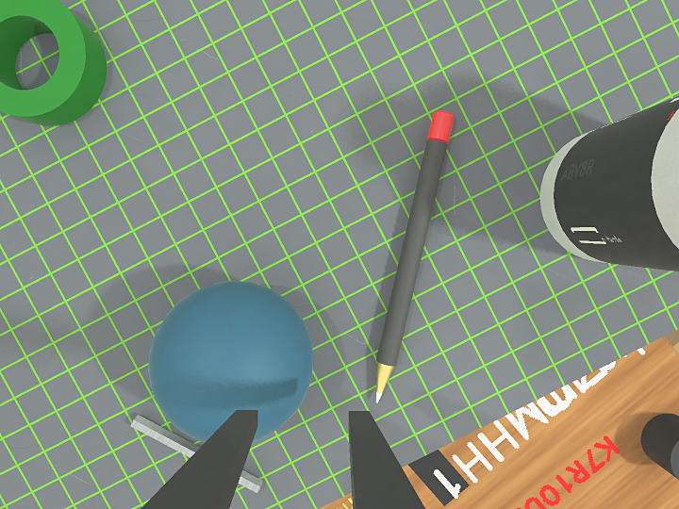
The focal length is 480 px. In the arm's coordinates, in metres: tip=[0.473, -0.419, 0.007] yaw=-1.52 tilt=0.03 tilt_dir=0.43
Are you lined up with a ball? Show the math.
Ball: pixel (230, 359)
Going straight down, the gripper lands at: (310, 379)
Gap right in the picture ≈ -0.026 m
Gap up in the picture ≈ 0.015 m
Picture right, in the arm's axes = (cos(yaw), sin(yaw)) = (cos(-1.52), sin(-1.52)) = (0.051, -0.999)
Picture up, in the arm's axes = (-sin(yaw), cos(yaw)) = (0.999, 0.051)
Move = gap right × picture right + gap up × picture up = -0.026 × (0.051, -0.999) + 0.015 × (0.999, 0.051) = (0.014, 0.027) m
Target = tip + move = (0.473, -0.419) + (0.014, 0.027) = (0.487, -0.392) m
Length of the move = √(0.014² + 0.027²) = 0.030 m
Lined up (within 0.02 m)? 0.030 ≥ 0.02, so no
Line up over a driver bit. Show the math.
Driver bit: pixel (185, 447)
Going straight down, the gripper lands at: (310, 379)
Gap right in the picture ≈ -0.062 m
Gap up in the picture ≈ -0.044 m
Picture right, in the arm's axes = (cos(yaw), sin(yaw)) = (cos(-1.52), sin(-1.52)) = (0.051, -0.999)
Picture up, in the arm's axes = (-sin(yaw), cos(yaw)) = (0.999, 0.051)
Move = gap right × picture right + gap up × picture up = -0.062 × (0.051, -0.999) + (-0.044) × (0.999, 0.051) = (-0.047, 0.060) m
Target = tip + move = (0.473, -0.419) + (-0.047, 0.060) = (0.426, -0.359) m
Length of the move = √((-0.047)² + 0.060²) = 0.076 m
Lined up already (within 0.02 m)? 0.076 ≥ 0.02, so no
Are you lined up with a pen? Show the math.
Pen: pixel (413, 246)
Going straight down, the gripper lands at: (310, 379)
Gap right in the picture ≈ 0.046 m
Gap up in the picture ≈ 0.054 m
Picture right, in the arm's axes = (cos(yaw), sin(yaw)) = (cos(-1.52), sin(-1.52)) = (0.051, -0.999)
Picture up, in the arm's axes = (-sin(yaw), cos(yaw)) = (0.999, 0.051)
Move = gap right × picture right + gap up × picture up = 0.046 × (0.051, -0.999) + 0.054 × (0.999, 0.051) = (0.056, -0.043) m
Target = tip + move = (0.473, -0.419) + (0.056, -0.043) = (0.529, -0.462) m
Length of the move = √(0.056² + (-0.043)²) = 0.071 m
Lined up (within 0.02 m)? 0.071 ≥ 0.02, so no
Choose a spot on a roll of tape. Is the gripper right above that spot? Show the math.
Roll of tape: pixel (71, 74)
Going straight down, the gripper lands at: (310, 379)
Gap right in the picture ≈ -0.107 m
Gap up in the picture ≈ 0.128 m
Picture right, in the arm's axes = (cos(yaw), sin(yaw)) = (cos(-1.52), sin(-1.52)) = (0.051, -0.999)
Picture up, in the arm's axes = (-sin(yaw), cos(yaw)) = (0.999, 0.051)
Move = gap right × picture right + gap up × picture up = -0.107 × (0.051, -0.999) + 0.128 × (0.999, 0.051) = (0.122, 0.113) m
Target = tip + move = (0.473, -0.419) + (0.122, 0.113) = (0.595, -0.306) m
Length of the move = √(0.122² + 0.113²) = 0.166 m
Lined up (within 0.02 m)? 0.166 ≥ 0.02, so no
